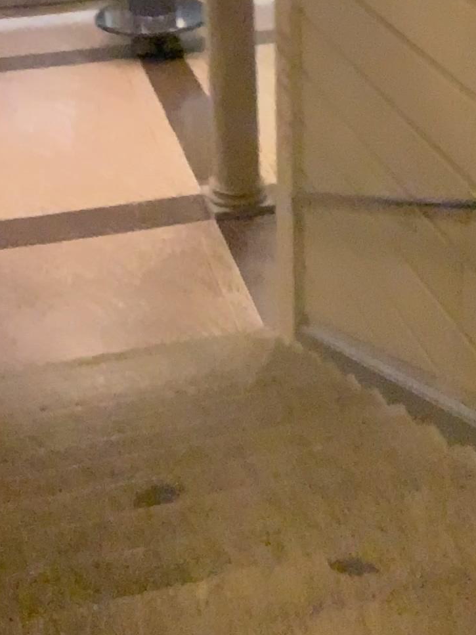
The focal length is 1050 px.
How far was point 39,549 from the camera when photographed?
344 cm

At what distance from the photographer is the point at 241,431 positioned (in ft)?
14.8

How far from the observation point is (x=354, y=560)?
3.03 m

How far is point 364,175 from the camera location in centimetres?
465

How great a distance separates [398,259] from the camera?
174 inches

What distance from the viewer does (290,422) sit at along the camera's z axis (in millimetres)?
4582

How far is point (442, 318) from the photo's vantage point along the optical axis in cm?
406

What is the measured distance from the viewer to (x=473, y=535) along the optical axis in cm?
308

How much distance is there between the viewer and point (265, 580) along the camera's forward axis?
2980mm
